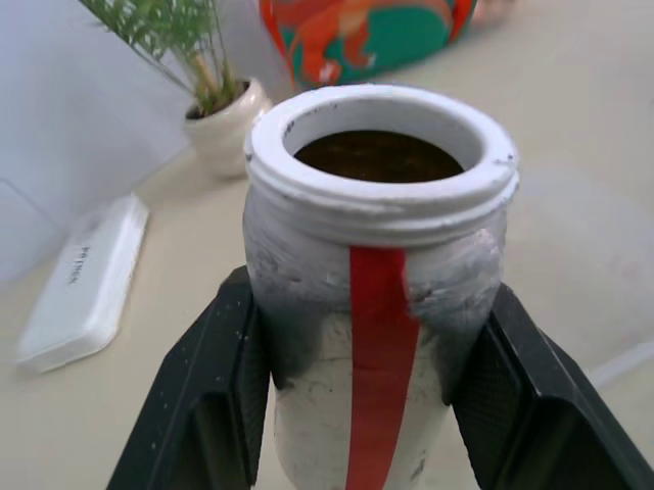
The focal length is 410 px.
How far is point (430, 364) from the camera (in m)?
0.07
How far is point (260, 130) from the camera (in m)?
0.06
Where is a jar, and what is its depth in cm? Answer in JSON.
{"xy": [375, 276], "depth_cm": 5.7}
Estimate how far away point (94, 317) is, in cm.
32.8
